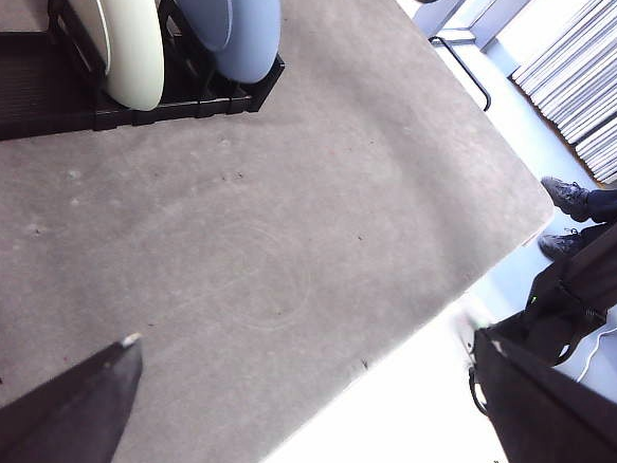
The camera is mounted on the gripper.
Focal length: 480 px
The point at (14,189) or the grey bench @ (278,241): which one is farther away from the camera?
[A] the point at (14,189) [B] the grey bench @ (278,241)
[B]
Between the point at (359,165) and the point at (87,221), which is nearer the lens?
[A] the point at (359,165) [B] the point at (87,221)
[B]
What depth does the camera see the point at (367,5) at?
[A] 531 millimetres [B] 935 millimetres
[B]
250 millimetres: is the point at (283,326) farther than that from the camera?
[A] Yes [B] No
[A]
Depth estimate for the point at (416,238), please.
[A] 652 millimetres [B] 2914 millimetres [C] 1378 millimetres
[A]
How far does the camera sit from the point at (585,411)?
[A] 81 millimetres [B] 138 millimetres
[A]
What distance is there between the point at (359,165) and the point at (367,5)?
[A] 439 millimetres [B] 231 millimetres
[A]
